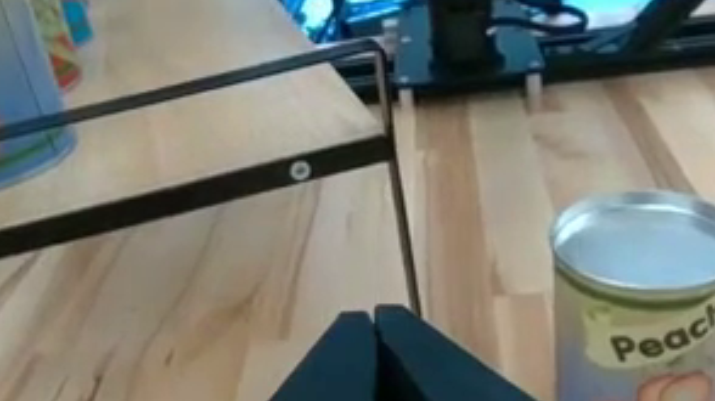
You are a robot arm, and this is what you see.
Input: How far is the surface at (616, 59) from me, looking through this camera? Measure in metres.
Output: 0.669m
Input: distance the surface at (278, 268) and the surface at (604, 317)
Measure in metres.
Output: 0.245m
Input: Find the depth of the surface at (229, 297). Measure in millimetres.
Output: 468mm
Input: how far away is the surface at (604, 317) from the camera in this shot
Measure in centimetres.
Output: 28.5cm
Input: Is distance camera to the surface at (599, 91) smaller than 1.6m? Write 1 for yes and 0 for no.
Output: 1
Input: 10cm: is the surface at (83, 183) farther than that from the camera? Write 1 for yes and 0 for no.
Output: 1
